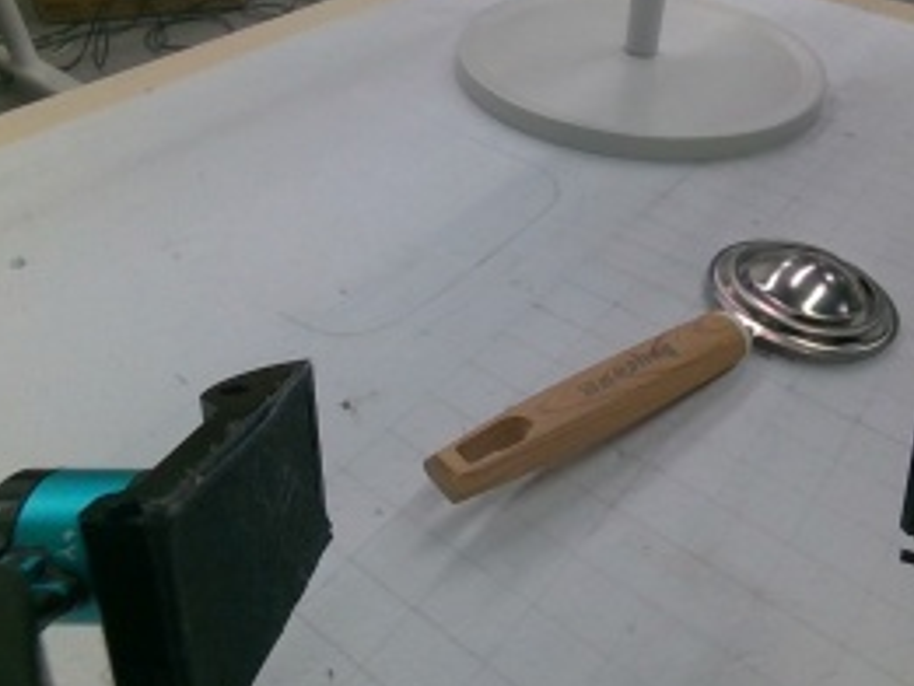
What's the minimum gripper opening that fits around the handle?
about 2.0 centimetres

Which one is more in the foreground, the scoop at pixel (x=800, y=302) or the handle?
the handle

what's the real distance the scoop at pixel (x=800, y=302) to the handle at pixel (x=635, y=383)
about 9.2 centimetres

